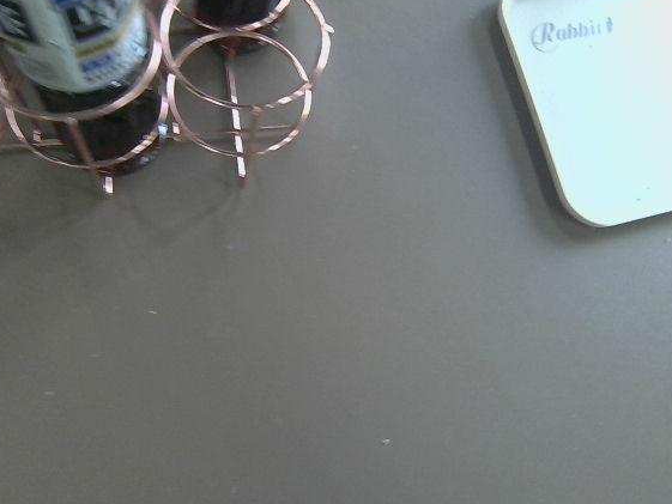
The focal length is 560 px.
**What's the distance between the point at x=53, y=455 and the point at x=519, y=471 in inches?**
11.8 inches.

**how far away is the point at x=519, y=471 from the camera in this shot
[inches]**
15.0 inches.

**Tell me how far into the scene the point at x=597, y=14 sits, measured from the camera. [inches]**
19.6 inches.

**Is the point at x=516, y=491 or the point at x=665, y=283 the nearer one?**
The point at x=516, y=491.

